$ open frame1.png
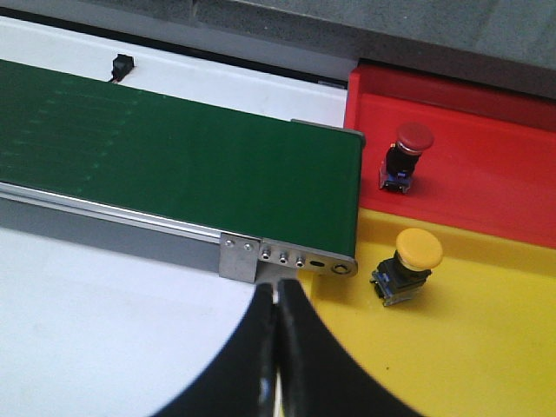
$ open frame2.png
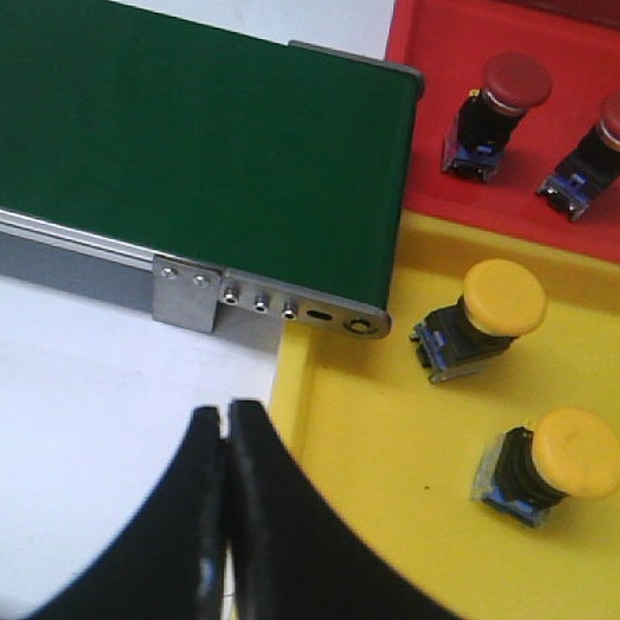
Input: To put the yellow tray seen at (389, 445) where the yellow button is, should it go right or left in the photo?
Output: Right.
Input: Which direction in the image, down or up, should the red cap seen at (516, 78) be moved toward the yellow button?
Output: Down.
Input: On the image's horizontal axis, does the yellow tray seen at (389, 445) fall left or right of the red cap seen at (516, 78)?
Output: Left.
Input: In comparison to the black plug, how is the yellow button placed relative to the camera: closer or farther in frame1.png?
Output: Closer.
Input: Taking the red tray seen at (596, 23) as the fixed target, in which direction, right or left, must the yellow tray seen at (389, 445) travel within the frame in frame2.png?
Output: Right.
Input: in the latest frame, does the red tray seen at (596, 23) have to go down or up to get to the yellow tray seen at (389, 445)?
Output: Down.
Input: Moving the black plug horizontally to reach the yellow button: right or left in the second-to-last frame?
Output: Right.
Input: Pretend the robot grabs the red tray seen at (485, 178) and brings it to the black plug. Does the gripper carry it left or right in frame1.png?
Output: Left.
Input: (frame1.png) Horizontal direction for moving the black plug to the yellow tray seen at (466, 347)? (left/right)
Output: Right.
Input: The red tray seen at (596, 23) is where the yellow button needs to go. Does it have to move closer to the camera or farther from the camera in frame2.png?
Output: Farther.
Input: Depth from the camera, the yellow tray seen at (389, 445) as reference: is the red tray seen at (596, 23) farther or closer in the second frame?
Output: Farther.
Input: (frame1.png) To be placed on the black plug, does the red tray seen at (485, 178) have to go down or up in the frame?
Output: Up.
